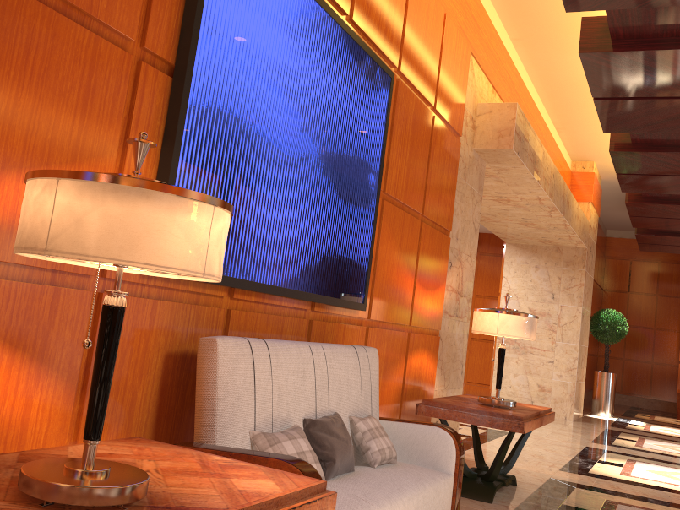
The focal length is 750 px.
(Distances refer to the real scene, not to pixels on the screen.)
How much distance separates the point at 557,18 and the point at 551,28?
25 cm

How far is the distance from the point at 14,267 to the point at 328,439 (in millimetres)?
1570

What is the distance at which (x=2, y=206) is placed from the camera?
2054 millimetres

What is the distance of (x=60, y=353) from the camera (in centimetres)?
230

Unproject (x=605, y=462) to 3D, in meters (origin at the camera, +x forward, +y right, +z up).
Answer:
(7.78, 2.69, -2.10)

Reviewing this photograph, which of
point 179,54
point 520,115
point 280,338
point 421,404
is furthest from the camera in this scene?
point 520,115

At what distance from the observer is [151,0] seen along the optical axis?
2546 mm

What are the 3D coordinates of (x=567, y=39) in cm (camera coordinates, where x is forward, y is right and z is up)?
(758, 231, 220)

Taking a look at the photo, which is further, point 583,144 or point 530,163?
point 583,144

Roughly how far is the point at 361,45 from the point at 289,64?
833 millimetres

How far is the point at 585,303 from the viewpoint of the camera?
12455mm

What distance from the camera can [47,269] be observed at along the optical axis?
2.25 meters

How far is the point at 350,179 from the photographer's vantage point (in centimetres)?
408

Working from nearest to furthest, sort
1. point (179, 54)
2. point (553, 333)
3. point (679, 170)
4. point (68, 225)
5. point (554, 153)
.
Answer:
point (68, 225) < point (179, 54) < point (679, 170) < point (554, 153) < point (553, 333)

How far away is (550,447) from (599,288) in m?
10.2

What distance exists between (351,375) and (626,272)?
16.2 m

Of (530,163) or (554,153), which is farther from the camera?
(554,153)

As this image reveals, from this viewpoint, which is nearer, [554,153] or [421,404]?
[421,404]

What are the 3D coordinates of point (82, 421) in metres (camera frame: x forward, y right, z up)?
(2.42, -0.83, -0.54)

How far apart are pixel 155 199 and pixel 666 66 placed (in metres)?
5.25

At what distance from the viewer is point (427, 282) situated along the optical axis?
564cm

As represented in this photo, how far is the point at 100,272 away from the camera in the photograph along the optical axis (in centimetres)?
247

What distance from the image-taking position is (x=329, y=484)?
304 centimetres
